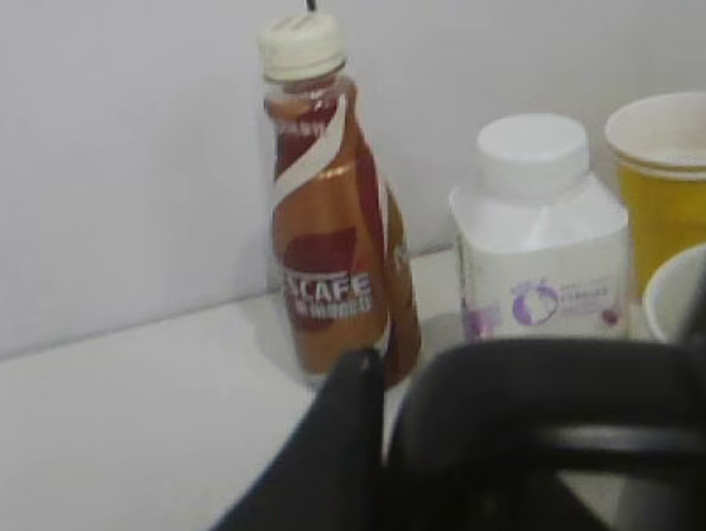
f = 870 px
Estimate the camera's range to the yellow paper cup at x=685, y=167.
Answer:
0.347 metres
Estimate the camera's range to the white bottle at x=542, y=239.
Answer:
0.292 metres
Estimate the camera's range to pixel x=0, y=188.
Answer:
0.415 metres
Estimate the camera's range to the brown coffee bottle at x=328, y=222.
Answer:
0.345 metres
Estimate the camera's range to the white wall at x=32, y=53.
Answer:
0.388 metres
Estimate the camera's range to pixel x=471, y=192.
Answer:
0.316 metres
